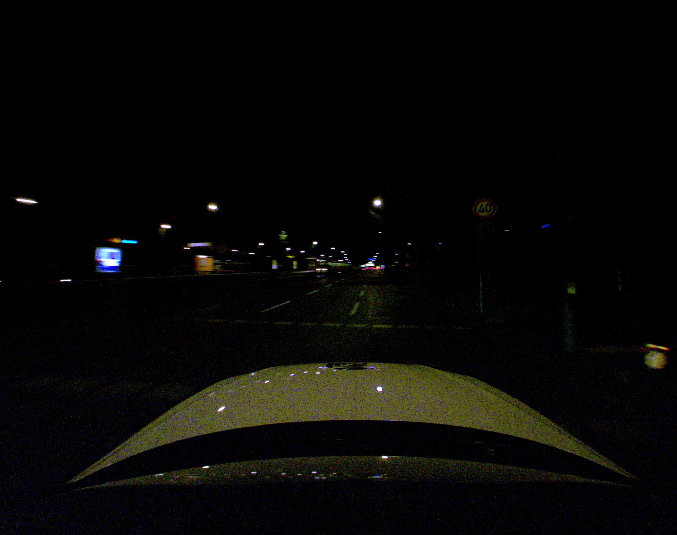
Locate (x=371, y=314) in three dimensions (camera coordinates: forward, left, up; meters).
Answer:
(8.51, -0.95, -1.60)

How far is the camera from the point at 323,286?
69.2 ft

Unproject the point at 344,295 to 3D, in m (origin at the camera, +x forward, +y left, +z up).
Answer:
(14.61, -0.09, -1.66)

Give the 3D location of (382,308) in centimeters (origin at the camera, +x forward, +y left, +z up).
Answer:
(972, -151, -161)

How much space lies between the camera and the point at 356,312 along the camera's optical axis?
8.88m

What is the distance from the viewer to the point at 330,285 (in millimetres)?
22297

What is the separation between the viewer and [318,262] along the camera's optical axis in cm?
6019

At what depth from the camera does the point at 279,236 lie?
66.2m

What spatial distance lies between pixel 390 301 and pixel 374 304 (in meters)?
1.06

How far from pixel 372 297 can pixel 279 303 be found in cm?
488

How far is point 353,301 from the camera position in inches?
468

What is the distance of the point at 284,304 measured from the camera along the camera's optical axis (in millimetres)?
10872

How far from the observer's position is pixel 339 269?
74182 millimetres

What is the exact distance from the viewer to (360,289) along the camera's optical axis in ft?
60.0
